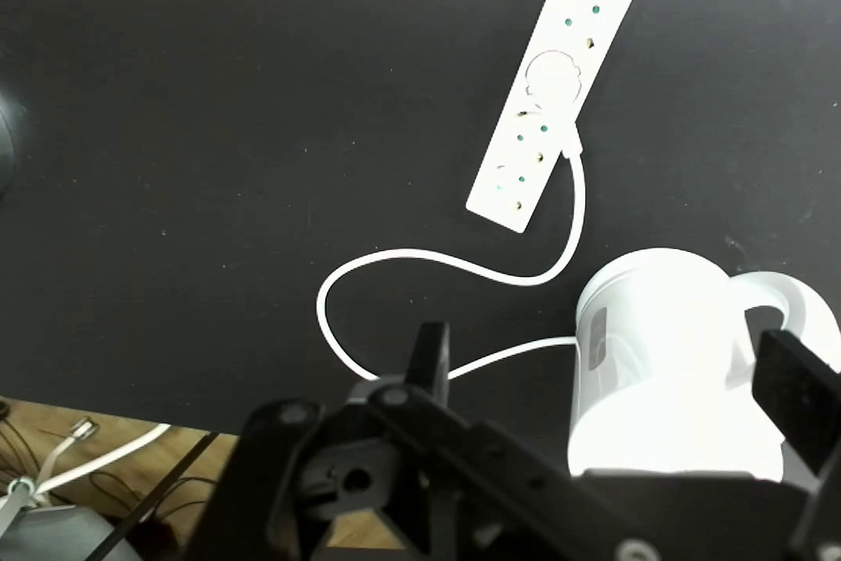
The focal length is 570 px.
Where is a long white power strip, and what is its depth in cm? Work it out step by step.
Pixel: (578, 23)
Opposite edges: (512, 87), (576, 117)
Apparent size = √((576 − 512)² + (117 − 87)²) = 71 px
True size ≈ 4.9 cm
Distance from the camera = focal length × true size / apparent size = 570 × 4.9 / 71 = 39.3 cm
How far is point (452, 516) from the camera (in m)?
0.097
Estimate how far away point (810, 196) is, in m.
0.426
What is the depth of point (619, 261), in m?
0.476
